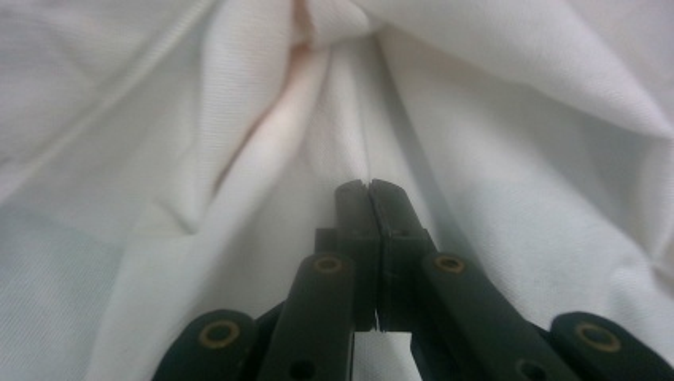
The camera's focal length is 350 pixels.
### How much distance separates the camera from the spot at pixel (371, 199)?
~10.0 cm.

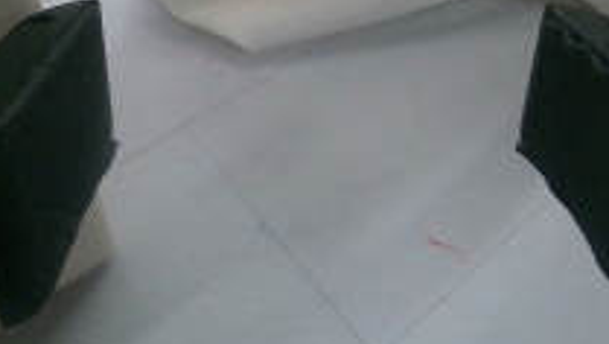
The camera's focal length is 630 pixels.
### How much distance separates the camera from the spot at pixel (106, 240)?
~17.8 cm.

